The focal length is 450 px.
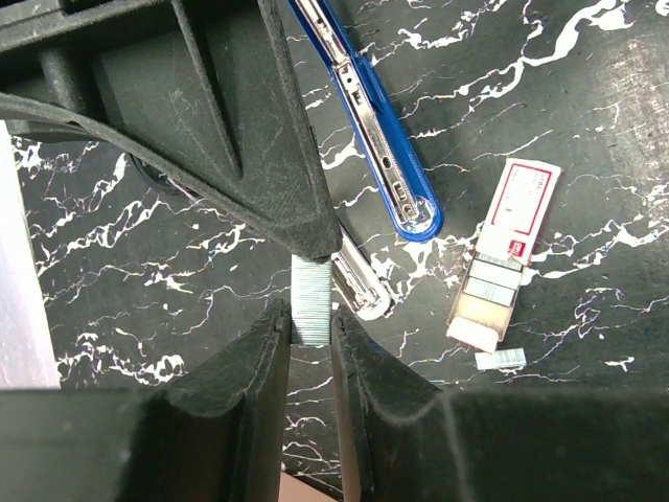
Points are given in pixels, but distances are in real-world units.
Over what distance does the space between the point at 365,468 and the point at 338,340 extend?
5.3cm

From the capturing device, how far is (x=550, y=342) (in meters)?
0.315

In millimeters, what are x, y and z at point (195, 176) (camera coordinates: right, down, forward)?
(-40, -22, 130)

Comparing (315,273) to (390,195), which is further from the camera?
(390,195)

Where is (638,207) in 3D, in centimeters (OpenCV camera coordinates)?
(19.3, -2.8, 29.3)

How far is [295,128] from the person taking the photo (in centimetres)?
12.9

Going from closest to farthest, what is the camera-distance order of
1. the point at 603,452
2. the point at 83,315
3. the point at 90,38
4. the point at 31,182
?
the point at 603,452, the point at 90,38, the point at 83,315, the point at 31,182

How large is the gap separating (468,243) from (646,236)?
0.357ft

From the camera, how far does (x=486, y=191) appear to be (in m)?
0.330

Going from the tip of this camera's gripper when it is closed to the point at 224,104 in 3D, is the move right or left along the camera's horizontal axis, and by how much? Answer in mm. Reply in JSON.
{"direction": "left", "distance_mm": 23}

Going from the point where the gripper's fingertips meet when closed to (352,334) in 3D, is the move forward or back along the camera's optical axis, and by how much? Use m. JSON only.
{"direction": "back", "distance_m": 0.038}

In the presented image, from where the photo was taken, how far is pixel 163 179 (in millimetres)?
447

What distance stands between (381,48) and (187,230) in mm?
244

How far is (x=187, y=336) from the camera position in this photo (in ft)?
1.459

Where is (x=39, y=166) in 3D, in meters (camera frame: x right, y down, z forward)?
(-0.359, -0.102, 0.532)

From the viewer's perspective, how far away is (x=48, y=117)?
0.390 feet

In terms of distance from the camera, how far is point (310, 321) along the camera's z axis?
14.7cm

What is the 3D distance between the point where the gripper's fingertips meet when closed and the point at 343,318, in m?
0.027

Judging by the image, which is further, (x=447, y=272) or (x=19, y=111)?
(x=447, y=272)

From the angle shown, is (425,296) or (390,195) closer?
(390,195)

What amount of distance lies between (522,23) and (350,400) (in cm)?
32.7

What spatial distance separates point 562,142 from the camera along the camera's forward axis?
1.015ft

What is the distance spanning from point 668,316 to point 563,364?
68 mm

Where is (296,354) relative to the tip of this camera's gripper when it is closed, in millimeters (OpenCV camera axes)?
(-25, 71, 246)

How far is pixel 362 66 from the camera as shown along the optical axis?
0.349 m

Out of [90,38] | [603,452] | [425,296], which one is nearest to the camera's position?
[603,452]

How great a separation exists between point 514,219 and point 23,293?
1.831 feet
